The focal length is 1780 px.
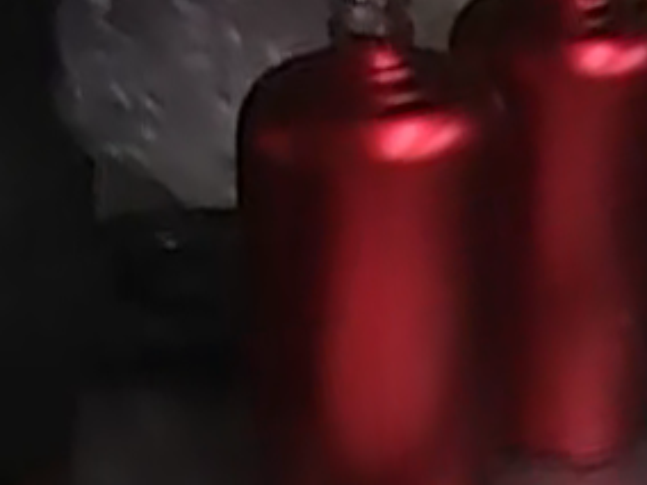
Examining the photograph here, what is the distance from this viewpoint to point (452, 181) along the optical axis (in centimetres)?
53.3

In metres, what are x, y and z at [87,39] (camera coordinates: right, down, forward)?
(-0.107, -0.092, 0.816)

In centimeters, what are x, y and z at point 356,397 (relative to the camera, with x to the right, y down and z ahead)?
(1.1, 5.3, 61.1)

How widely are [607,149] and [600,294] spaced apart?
0.203ft

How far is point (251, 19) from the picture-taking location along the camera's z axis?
0.774 metres

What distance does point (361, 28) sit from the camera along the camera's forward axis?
52.7cm

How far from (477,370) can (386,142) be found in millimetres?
125

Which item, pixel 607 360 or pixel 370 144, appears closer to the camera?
pixel 370 144

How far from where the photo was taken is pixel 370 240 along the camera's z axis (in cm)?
55.1

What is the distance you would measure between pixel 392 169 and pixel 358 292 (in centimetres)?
6.3

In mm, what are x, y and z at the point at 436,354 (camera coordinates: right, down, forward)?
(38, 38, 603)

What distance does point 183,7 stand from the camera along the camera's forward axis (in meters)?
0.803

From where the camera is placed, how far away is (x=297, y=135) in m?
0.546

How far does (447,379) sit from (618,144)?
10.1cm

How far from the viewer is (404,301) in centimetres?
57.8

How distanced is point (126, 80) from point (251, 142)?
27.4cm

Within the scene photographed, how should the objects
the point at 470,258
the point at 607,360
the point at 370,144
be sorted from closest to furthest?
the point at 370,144
the point at 470,258
the point at 607,360

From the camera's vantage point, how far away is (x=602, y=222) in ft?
2.050

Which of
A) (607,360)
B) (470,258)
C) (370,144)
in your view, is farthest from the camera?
(607,360)

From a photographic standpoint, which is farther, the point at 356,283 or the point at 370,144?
the point at 356,283

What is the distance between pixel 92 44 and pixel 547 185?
0.309m

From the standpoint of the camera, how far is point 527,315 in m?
0.607
